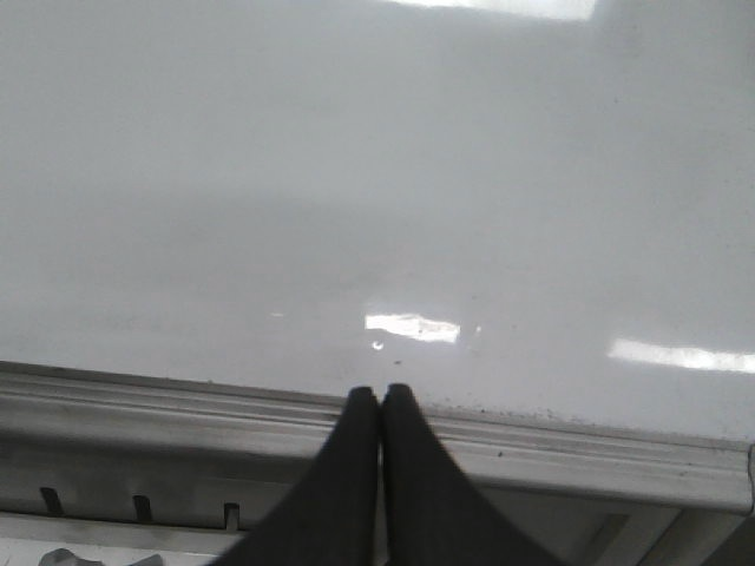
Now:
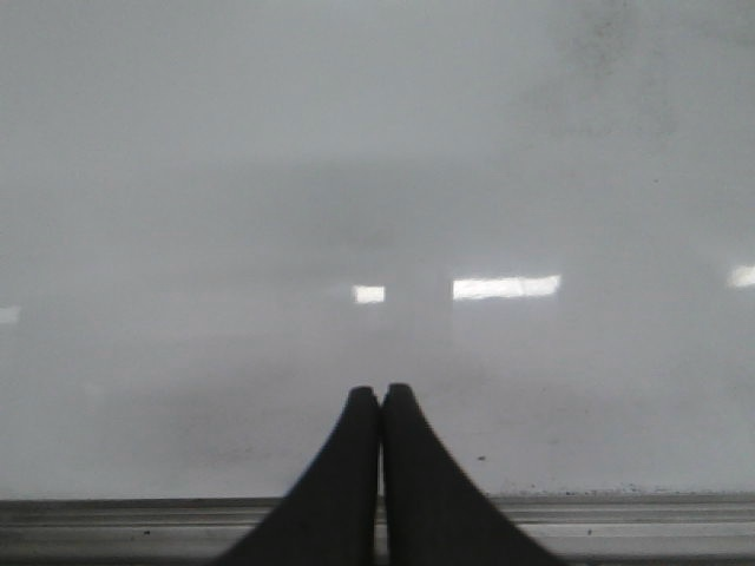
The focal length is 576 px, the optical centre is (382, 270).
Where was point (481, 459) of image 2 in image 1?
[398, 363]
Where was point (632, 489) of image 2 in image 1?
[549, 416]
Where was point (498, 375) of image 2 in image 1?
[430, 276]
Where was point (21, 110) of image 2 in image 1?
out of view
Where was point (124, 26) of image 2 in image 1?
out of view
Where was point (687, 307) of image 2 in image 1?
[627, 235]
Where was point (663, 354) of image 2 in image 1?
[598, 279]
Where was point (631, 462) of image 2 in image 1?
[551, 387]
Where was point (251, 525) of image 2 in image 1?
[120, 405]
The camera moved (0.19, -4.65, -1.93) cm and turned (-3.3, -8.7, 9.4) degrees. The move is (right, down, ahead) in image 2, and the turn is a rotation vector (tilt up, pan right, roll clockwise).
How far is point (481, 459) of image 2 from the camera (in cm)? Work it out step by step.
In image 1: (398, 363)
Lens distortion: small
Without the rotation = (398, 363) rotated by (3.3, 8.7, -9.4) degrees = (498, 320)
Parallax in y = 320 - 459 = -139 px
Pixels from centre = 320 - 270 = 50 px
Depth = (focal length * move down - pixels from centre * move ahead) / parallax = (576 * (-4.65) - 50 * (-1.93)) / (-139) = (-2678.4 - (-96.5)) / (-139) = -2581.9 / (-139) = 18.6 cm
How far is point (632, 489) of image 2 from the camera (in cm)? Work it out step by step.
In image 1: (549, 416)
Lens distortion: small
Without the rotation = (549, 416) rotated by (3.3, 8.7, -9.4) degrees = (667, 351)
Parallax in y = 351 - 489 = -138 px
Pixels from centre = 351 - 270 = 81 px
Depth = (focal length * move down - pixels from centre * move ahead) / parallax = (576 * (-4.65) - 81 * (-1.93)) / (-138) = (-2678.4 - (-156.33)) / (-138) = -2522.07 / (-138) = 18.3 cm
